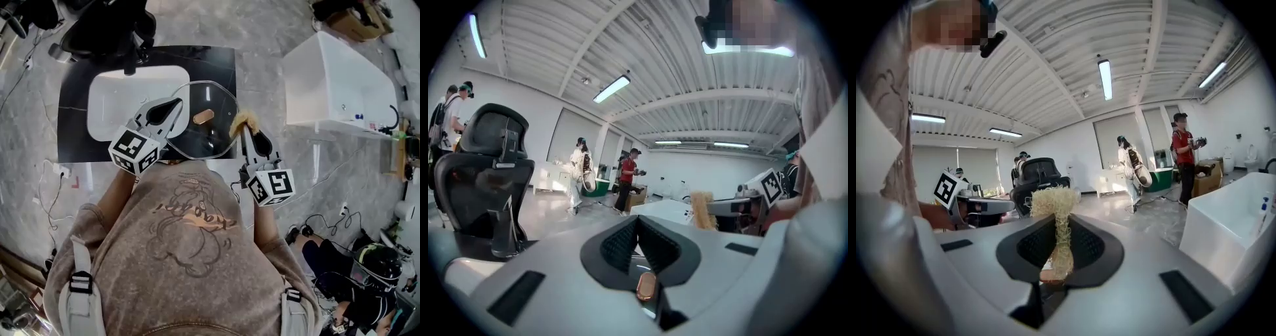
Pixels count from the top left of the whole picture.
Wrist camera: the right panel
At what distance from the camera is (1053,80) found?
1.439 metres

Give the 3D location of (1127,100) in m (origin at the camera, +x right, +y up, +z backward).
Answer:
(2.042, 2.102, -2.590)

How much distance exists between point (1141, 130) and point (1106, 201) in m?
2.486

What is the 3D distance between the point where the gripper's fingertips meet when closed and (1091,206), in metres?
2.512

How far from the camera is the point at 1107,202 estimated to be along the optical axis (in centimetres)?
237.1

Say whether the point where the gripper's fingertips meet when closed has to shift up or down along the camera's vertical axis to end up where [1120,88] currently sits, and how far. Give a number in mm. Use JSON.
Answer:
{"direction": "up", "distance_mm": 2072}

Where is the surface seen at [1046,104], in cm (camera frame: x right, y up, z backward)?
(-51.7, 166.1, -243.0)

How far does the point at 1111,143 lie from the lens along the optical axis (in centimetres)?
314.9

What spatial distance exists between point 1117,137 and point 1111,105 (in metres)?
1.118

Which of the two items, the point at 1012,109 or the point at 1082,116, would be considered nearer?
the point at 1012,109

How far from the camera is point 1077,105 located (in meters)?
2.515

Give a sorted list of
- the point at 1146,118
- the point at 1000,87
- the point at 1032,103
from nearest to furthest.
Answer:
1. the point at 1000,87
2. the point at 1032,103
3. the point at 1146,118

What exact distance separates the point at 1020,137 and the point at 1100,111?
361.1 centimetres

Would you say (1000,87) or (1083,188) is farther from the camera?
(1083,188)

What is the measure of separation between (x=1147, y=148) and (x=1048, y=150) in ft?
11.814

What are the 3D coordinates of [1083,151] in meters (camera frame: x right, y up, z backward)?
(0.655, 0.486, -3.462)

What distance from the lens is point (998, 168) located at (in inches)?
155.61

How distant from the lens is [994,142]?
3.810 meters

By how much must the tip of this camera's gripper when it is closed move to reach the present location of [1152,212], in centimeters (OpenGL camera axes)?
(153.6, -79.6, -120.6)

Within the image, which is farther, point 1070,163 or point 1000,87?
point 1070,163

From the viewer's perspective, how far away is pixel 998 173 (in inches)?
155.73

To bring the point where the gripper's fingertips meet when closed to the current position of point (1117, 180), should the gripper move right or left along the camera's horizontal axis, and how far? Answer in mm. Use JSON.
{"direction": "right", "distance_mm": 1454}

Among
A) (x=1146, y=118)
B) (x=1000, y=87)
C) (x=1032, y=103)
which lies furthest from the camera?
(x=1146, y=118)

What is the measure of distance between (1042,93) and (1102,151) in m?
2.529

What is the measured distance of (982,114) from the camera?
1894 mm

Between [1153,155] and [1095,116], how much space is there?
7.736 feet

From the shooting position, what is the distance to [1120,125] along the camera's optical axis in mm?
2979
